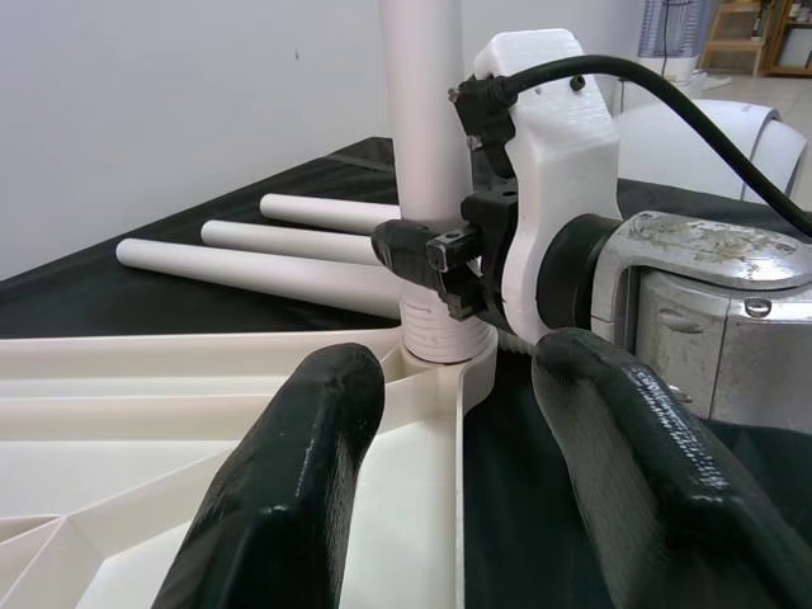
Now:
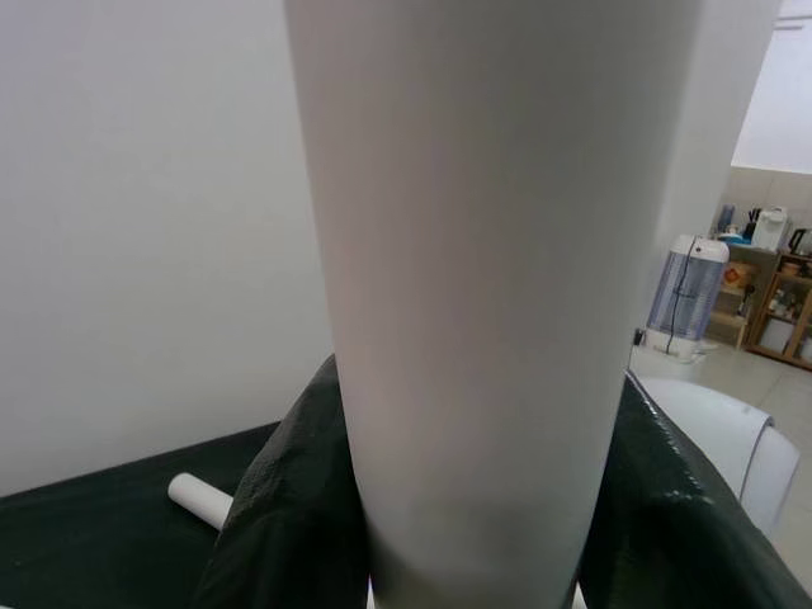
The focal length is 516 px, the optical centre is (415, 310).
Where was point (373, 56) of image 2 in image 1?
out of view
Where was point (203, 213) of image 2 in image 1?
out of view
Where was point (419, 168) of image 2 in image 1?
out of view
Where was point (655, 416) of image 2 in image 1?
on the gripper
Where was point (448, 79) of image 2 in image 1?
out of view
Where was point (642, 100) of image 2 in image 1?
out of view
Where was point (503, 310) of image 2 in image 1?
out of view
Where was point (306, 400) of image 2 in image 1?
on the gripper
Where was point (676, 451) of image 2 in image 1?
on the gripper
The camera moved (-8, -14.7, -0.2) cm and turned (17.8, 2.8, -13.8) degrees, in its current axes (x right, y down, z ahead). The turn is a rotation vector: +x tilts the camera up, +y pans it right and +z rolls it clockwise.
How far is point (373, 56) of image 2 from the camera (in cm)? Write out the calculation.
Same point in image 1: out of view, so can't triangulate
Estimated depth ≈ 4.8 cm
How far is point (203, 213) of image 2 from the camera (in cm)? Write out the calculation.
Same point in image 1: out of view, so can't triangulate
Estimated depth ≈ 52.3 cm
